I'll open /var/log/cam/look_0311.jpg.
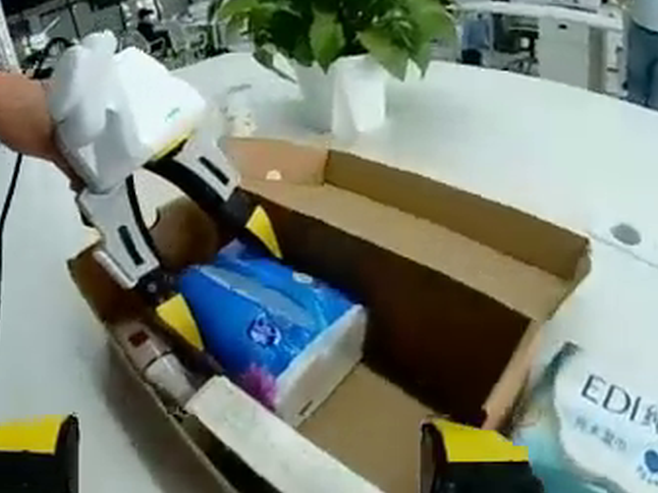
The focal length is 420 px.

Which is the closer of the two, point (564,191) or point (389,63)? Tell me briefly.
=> Point (564,191), I think.
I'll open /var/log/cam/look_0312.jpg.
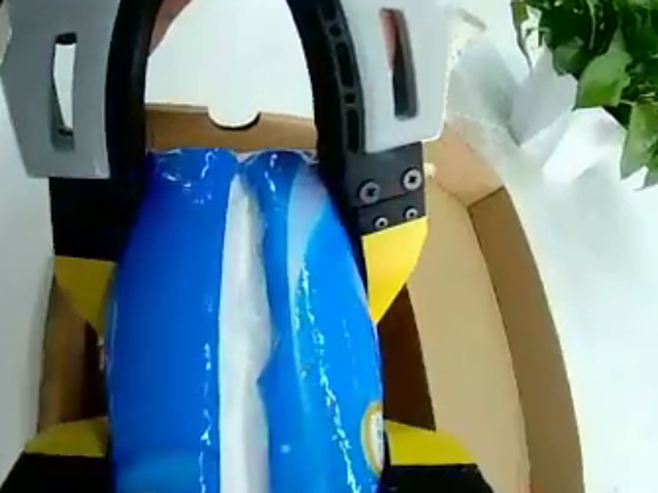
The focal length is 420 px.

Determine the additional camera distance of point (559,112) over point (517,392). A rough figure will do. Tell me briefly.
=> 6 in behind.
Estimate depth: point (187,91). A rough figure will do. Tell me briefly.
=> Somewhere near 13 in.
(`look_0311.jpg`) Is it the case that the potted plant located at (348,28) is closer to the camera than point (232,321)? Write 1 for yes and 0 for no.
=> 0
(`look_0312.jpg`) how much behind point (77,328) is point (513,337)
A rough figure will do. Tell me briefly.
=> Around 5 in, I think.
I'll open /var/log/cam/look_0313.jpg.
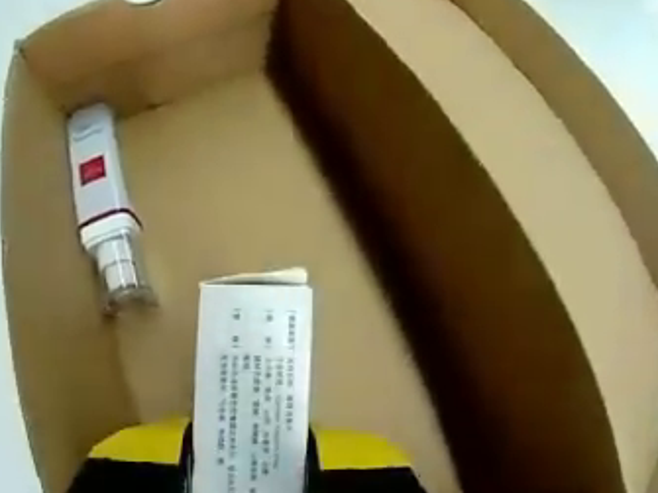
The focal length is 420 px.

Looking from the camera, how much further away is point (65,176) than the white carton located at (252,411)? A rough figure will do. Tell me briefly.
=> 3 in.
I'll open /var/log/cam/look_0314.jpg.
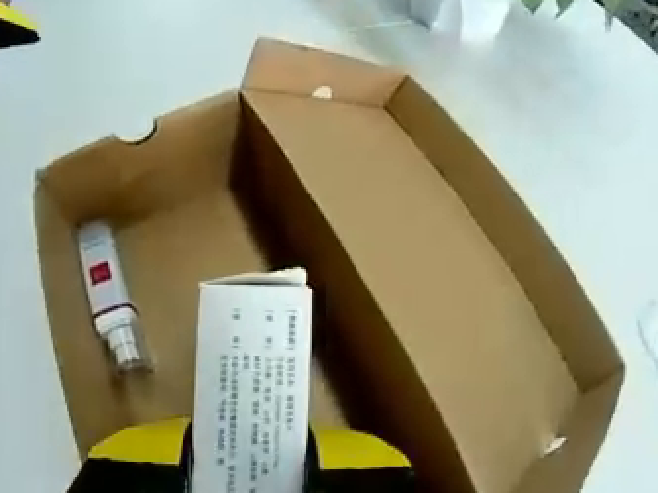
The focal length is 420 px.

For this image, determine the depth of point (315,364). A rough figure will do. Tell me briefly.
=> The depth is 10 in.
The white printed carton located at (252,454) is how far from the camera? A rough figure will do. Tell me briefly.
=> Roughly 3 in from the viewpoint.
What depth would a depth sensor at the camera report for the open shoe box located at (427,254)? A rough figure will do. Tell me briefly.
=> Close to 9 in.
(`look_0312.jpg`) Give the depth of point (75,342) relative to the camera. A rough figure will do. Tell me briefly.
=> About 6 in from the camera.
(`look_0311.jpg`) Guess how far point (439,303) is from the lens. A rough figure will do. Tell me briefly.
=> 9 in or so.
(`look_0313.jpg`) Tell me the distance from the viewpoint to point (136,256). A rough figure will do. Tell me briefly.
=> The depth is 7 in.
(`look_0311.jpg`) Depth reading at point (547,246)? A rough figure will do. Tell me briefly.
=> About 13 in.
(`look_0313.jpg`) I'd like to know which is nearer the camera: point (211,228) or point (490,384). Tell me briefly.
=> Point (490,384) is nearer.
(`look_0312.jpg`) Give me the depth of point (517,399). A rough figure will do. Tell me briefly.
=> Point (517,399) sits about 11 in away.
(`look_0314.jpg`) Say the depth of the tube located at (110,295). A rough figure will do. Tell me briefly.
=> Depth: 10 in.
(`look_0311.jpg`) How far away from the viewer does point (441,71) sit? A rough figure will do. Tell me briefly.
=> It's roughly 38 in from the lens.
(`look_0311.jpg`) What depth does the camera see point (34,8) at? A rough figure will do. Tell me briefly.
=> About 159 in.
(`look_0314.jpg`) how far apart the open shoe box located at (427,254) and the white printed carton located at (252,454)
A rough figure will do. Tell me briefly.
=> Around 7 in.
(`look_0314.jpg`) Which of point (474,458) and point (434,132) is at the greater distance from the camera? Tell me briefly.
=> Point (434,132), I'd say.
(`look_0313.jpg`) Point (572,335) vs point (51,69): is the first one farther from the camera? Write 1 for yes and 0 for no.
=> 0
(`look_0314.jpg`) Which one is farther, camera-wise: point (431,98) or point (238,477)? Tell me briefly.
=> The more distant is point (431,98).
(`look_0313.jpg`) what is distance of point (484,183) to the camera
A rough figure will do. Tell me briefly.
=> It's about 5 in away.
